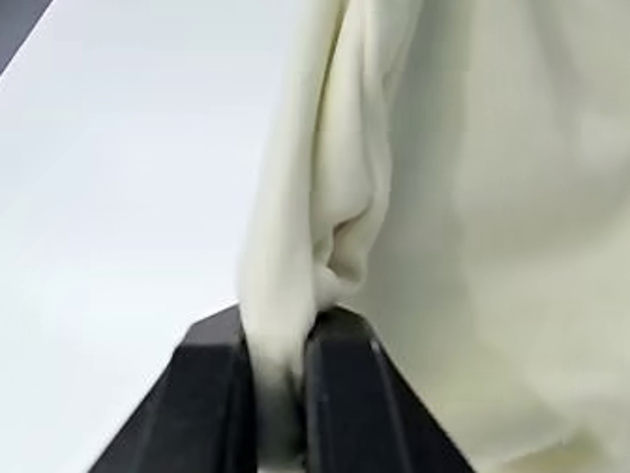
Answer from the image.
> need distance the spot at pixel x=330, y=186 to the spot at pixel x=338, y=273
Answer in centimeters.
1.4cm
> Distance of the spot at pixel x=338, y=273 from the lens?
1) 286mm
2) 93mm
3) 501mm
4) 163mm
2)
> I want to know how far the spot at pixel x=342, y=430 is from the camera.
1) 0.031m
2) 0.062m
2)
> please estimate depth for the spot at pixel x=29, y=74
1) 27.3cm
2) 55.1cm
2)
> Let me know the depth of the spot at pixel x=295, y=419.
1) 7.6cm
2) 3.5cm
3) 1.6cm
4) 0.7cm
1)
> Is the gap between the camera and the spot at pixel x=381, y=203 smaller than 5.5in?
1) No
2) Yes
2)
